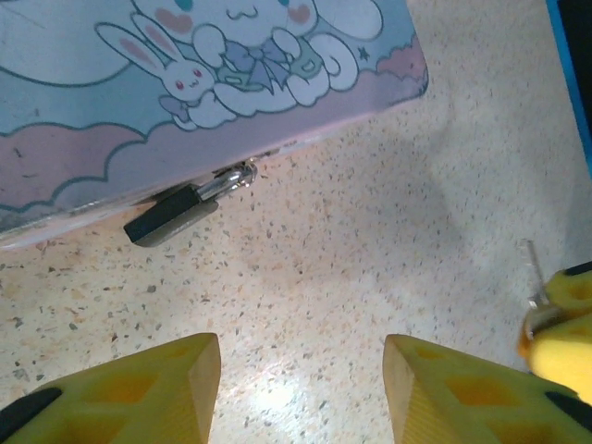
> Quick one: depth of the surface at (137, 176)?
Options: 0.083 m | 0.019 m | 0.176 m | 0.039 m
0.083 m
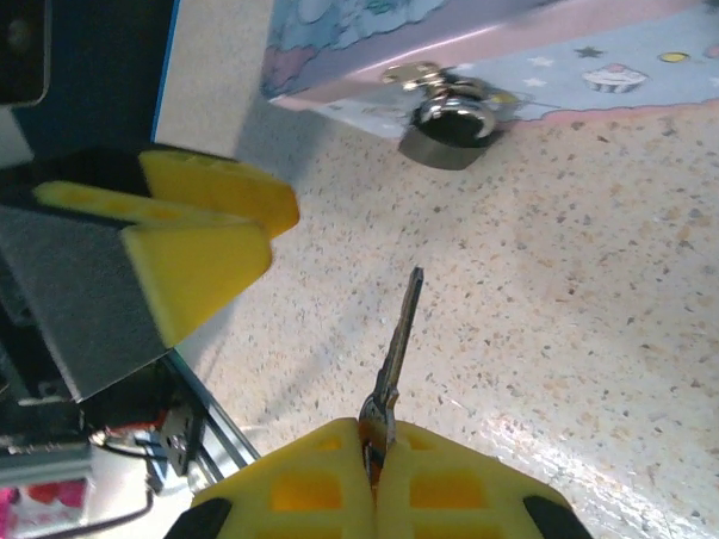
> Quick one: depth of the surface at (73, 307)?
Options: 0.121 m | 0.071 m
0.121 m
